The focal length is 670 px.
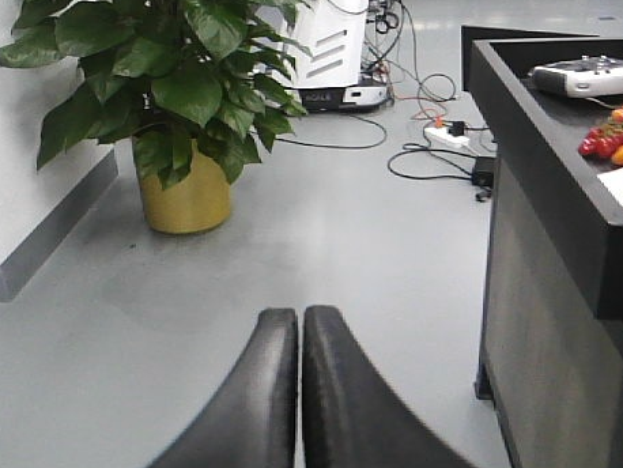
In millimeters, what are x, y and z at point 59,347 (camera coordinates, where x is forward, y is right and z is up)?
(1709, -635, -285)

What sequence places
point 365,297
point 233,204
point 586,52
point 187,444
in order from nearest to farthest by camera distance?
point 187,444 → point 586,52 → point 365,297 → point 233,204

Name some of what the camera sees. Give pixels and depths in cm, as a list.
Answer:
- desk (569, 226): 73.4 cm
- plant (159, 34): 183.6 cm

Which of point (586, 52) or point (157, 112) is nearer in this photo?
point (586, 52)

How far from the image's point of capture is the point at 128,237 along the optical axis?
2.229m

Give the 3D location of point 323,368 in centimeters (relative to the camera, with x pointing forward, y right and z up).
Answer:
(9.5, 0.2, -1.9)

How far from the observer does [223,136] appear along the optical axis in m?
1.987

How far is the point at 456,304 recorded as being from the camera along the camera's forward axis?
6.058 ft

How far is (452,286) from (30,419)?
1.128 m

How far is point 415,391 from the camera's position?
5.068ft

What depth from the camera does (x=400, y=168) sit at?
8.937 ft

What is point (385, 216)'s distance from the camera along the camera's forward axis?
2.329m

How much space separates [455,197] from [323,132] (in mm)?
887

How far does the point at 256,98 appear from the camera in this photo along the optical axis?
6.407 ft

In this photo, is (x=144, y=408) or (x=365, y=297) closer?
(x=144, y=408)

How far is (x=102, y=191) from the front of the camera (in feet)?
8.335

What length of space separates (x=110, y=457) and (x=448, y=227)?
51.30 inches

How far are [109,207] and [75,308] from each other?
65.3cm
